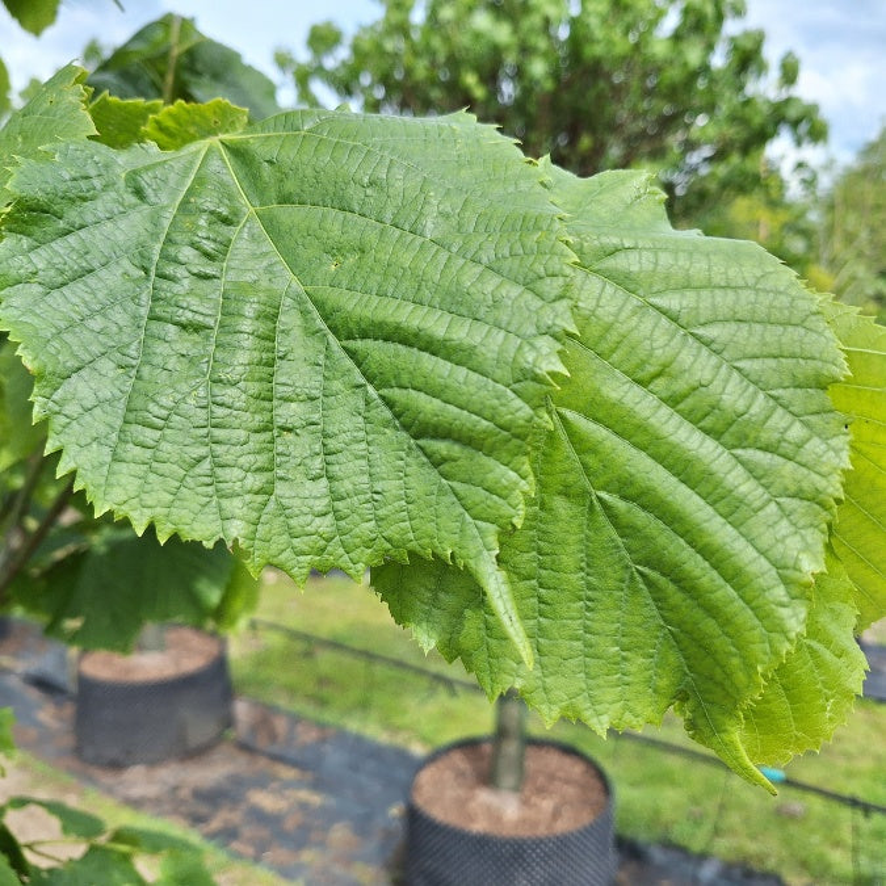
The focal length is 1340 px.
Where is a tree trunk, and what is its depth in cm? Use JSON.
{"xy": [508, 742], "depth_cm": 327.2}
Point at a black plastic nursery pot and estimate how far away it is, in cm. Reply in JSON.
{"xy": [152, 713], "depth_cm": 388.2}
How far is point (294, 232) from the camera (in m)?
1.47
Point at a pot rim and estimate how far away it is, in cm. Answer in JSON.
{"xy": [512, 838], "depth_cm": 313.9}
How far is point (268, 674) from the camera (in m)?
4.44
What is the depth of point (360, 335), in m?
1.45
